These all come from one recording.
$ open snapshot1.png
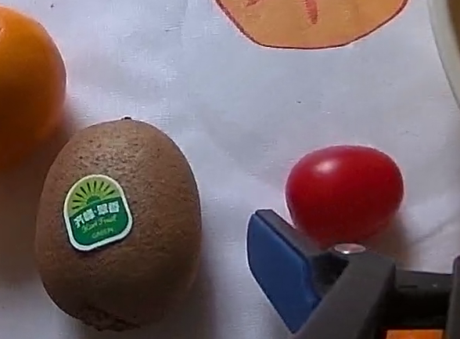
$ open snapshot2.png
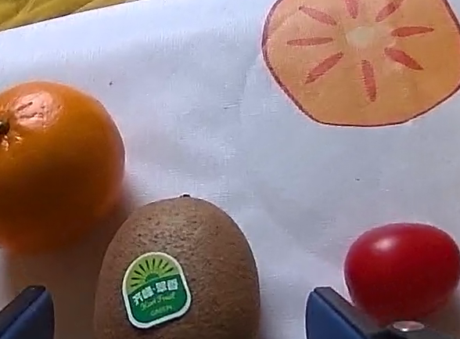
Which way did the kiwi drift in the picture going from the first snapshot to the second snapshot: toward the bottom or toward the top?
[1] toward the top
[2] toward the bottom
2
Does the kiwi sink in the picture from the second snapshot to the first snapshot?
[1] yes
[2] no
2
